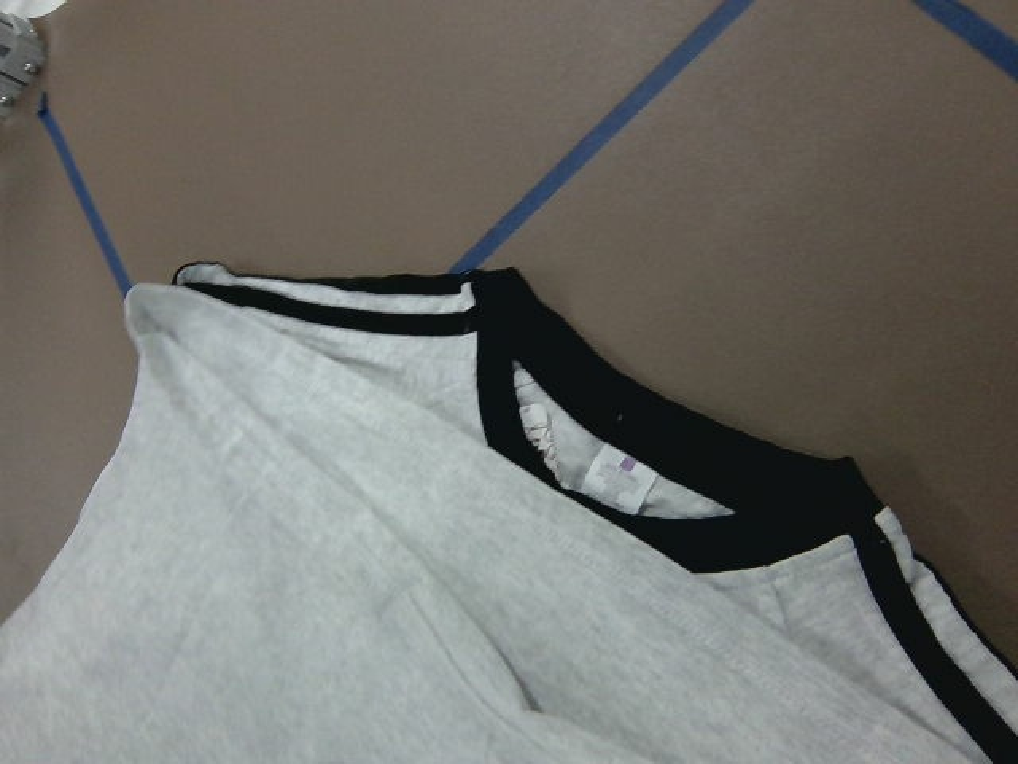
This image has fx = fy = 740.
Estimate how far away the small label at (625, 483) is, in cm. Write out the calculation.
Actual span ≈ 2.5 cm
Opposite edges: (592, 466), (647, 495)
Span in the image = sqrt((647 - 592)^2 + (495 - 466)^2) = 62 px
Distance = focal length * actual span / span in the image = 740 * 2.5 / 62 = 29.8 cm
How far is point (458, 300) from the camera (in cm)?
34.9
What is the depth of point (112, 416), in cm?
45.4
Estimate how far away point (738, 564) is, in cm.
27.4
